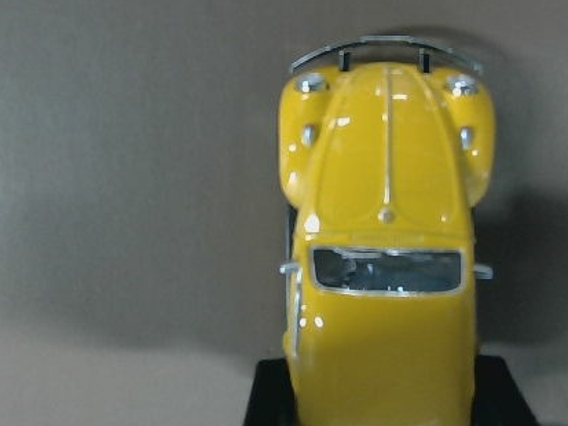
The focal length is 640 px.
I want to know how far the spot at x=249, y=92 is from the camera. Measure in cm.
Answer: 16
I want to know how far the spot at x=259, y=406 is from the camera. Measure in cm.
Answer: 13
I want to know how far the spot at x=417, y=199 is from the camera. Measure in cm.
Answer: 13
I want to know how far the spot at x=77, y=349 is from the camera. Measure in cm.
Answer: 19
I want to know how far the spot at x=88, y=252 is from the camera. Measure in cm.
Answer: 18
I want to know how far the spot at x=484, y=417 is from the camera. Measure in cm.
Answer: 13
